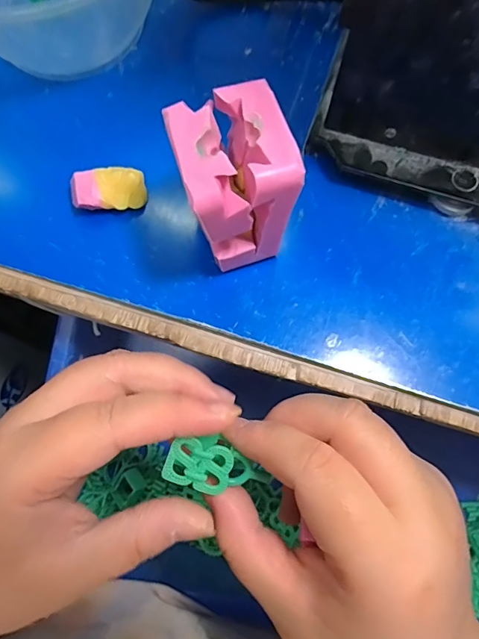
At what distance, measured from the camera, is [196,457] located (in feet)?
0.498

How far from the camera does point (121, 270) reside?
0.714 feet

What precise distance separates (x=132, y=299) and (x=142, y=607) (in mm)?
177

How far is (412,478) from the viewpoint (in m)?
0.136

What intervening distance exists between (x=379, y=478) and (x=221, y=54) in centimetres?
24.6

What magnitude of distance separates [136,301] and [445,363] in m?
0.152

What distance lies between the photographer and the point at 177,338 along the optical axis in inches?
8.43

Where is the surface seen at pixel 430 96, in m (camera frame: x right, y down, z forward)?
(0.082, -0.095, 0.187)

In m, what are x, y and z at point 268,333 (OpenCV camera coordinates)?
(0.014, 0.007, 0.211)

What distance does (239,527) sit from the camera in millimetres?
156

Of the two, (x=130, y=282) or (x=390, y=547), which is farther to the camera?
(x=130, y=282)

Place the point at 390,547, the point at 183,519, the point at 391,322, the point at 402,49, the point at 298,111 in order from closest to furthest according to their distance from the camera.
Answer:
the point at 390,547 → the point at 183,519 → the point at 402,49 → the point at 391,322 → the point at 298,111

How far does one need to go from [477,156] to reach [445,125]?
23 mm

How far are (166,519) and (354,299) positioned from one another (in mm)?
132

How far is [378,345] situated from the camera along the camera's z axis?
0.208 meters

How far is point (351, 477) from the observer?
0.440 feet

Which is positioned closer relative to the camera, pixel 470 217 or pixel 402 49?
pixel 402 49

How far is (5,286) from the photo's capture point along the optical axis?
0.220 meters

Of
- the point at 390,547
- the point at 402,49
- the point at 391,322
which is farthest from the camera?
the point at 391,322

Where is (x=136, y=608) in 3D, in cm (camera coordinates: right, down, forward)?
(-5.9, 16.5, 24.6)

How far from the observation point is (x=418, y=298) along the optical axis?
21.5 cm

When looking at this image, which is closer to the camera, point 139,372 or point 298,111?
point 139,372

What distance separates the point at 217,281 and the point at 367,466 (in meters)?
0.115
